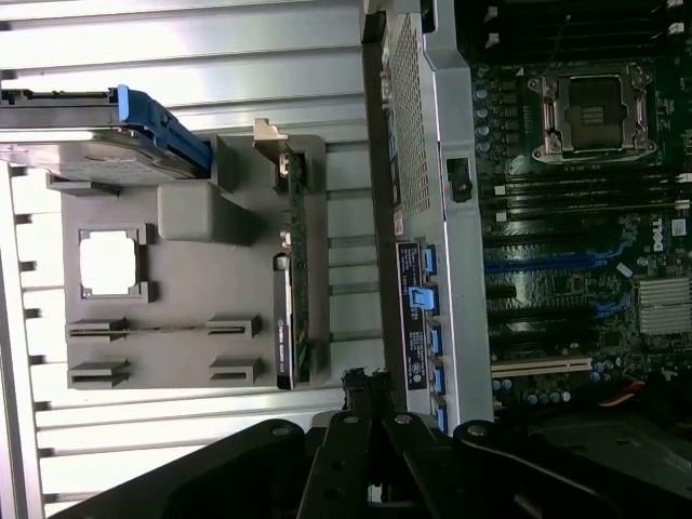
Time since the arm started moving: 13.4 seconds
Q: Compared to the spot at pixel (416, 216), how much farther from the lens is the surface at (382, 344)? Measure in inches.
A: 4.3 in
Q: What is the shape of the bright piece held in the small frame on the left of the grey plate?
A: Roughly square and flat
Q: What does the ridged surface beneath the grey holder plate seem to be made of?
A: It seems to be made of bare, shiny metal.
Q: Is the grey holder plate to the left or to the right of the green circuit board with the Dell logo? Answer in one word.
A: Left
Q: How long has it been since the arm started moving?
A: It has been 13.4 seconds since the arm started moving.
